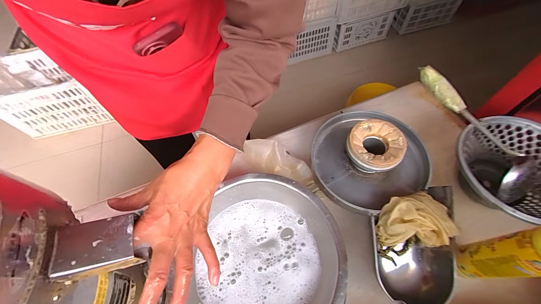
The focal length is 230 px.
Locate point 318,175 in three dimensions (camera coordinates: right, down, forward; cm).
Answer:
(10.1, 5.0, 49.4)

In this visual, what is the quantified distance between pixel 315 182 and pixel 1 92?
167.7cm

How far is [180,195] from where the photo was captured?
25.9 centimetres

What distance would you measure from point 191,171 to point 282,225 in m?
0.295

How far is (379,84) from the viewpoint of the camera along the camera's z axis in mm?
1041

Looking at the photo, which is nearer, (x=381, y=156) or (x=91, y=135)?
(x=381, y=156)

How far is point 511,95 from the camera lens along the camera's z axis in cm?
58.4

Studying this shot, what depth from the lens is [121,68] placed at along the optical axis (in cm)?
46.1

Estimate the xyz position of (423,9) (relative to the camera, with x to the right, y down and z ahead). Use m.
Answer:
(1.021, -0.956, 1.558)

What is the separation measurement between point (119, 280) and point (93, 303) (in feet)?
0.169

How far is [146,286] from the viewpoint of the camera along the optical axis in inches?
9.00

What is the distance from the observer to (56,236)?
8.60 inches

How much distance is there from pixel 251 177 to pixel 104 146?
3.922 feet

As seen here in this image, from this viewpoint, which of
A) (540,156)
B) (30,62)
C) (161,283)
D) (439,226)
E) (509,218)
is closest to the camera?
(161,283)

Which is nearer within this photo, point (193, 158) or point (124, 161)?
point (193, 158)

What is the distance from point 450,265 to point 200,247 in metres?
0.427

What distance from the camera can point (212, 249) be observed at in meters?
0.277

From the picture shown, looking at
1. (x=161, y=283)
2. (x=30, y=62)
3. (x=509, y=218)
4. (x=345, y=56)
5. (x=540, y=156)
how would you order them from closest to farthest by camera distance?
(x=161, y=283), (x=509, y=218), (x=540, y=156), (x=30, y=62), (x=345, y=56)

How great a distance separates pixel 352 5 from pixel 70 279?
1626mm

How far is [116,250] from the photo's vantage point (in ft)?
0.722

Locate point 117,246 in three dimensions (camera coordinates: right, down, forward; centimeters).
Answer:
(-14.6, 9.0, 22.2)

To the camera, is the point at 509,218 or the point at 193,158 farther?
the point at 509,218

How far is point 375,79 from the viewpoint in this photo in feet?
5.153
